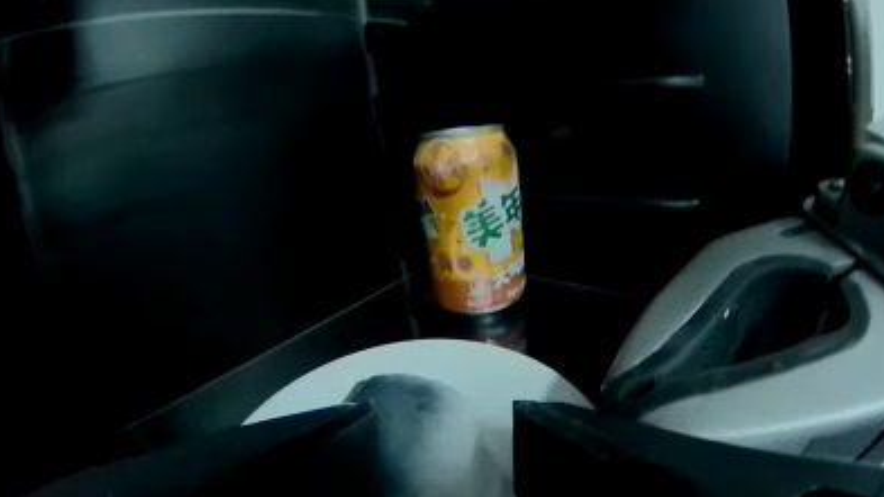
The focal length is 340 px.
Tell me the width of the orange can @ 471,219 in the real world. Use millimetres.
60 millimetres.

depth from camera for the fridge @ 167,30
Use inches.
6.3 inches.

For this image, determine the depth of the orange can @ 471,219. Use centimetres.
19.1 centimetres.

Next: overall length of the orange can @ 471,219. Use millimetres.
114 millimetres.

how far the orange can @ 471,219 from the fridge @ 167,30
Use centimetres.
23.4 centimetres.

